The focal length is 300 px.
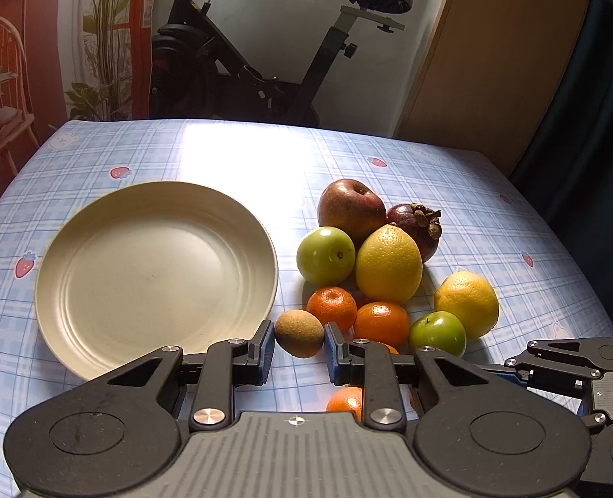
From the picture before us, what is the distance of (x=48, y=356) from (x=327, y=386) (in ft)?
0.69

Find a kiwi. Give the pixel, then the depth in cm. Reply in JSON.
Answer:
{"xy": [299, 333], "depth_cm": 14.1}

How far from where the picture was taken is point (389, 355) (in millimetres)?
93

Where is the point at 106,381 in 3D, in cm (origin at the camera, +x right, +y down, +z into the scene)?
(-5.6, 3.7, 6.4)

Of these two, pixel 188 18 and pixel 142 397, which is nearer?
pixel 142 397

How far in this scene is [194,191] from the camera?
26.0 cm

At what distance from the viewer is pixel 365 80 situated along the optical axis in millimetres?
1105

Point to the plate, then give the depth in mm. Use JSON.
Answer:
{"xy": [62, 306], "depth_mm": 166}

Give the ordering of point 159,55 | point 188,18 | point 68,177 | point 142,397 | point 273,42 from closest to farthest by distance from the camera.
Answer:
point 142,397 → point 68,177 → point 188,18 → point 159,55 → point 273,42

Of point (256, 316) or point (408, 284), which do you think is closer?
point (256, 316)

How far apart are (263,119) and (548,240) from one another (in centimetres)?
91.8

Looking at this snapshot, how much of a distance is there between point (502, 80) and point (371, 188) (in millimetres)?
471

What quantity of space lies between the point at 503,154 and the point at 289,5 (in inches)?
38.67

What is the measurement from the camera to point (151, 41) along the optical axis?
81.6 cm

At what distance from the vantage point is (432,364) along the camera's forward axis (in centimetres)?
8.4

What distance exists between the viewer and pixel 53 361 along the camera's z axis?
14.8 cm

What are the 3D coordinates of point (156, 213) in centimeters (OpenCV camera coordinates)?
(-13.8, -3.4, 25.2)

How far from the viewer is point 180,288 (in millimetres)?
214

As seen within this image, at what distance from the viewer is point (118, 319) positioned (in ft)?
0.60
